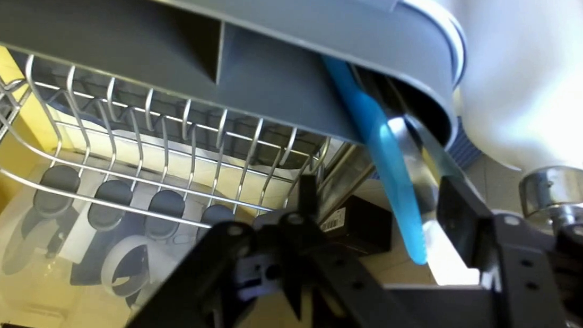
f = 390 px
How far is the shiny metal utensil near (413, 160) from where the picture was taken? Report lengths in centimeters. 16.0cm
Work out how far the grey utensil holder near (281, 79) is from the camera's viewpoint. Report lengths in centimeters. 17.7cm
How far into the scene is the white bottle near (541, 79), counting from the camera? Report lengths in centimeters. 17.5cm
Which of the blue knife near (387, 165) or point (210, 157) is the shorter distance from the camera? The blue knife near (387, 165)
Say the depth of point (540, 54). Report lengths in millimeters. 180mm
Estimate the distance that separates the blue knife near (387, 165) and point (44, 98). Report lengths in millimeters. 375mm
